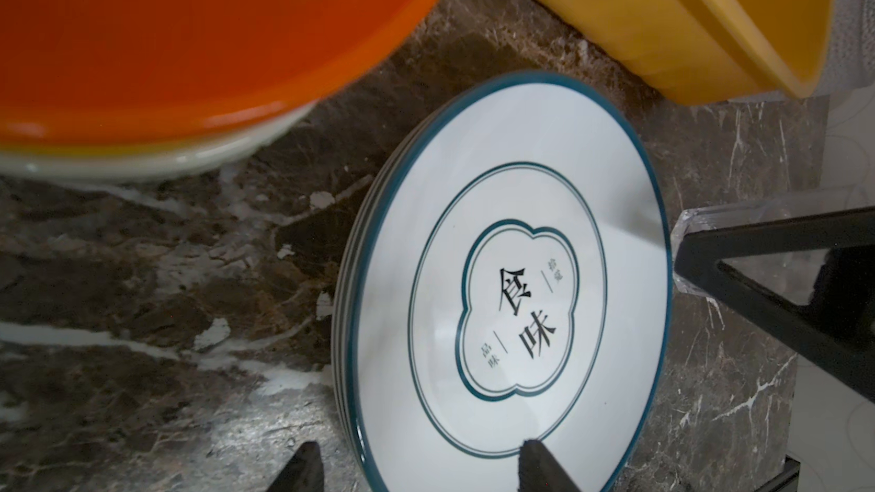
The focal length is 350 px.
Is the gap between the fingertips and the yellow plastic bin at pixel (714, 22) smaller than 30 centimetres?
Options: Yes | No

Yes

Quick sanity check: is the top plate at pixel (509, 281) closer than 17 centimetres to the end effector tips?
Options: Yes | No

Yes

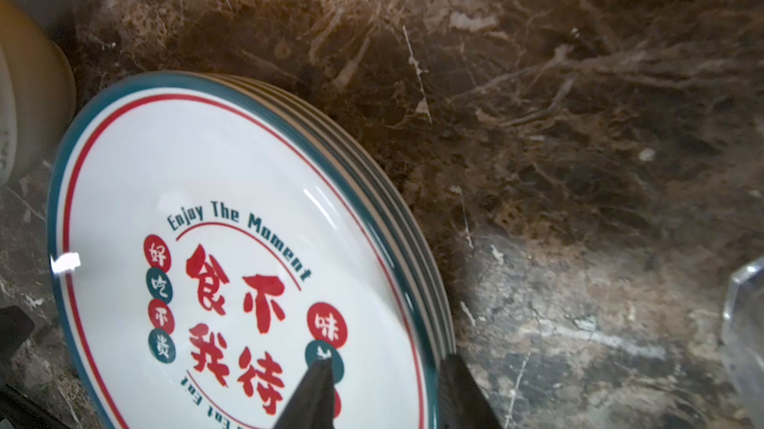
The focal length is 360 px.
Is the gap between the fingertips and the top plate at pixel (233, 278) smaller than 4 centimetres?
Options: Yes | No

No

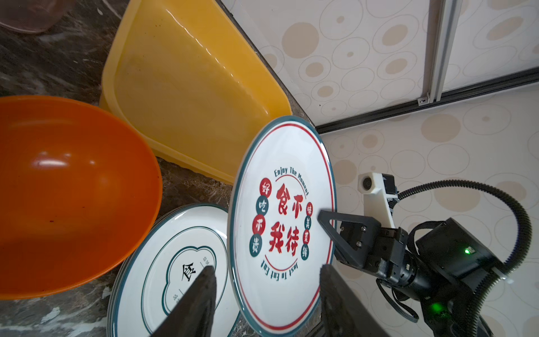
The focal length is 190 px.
Is the gap between the fingertips and the orange bowl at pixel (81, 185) smaller than 30 centimetres?
Options: No | Yes

Yes

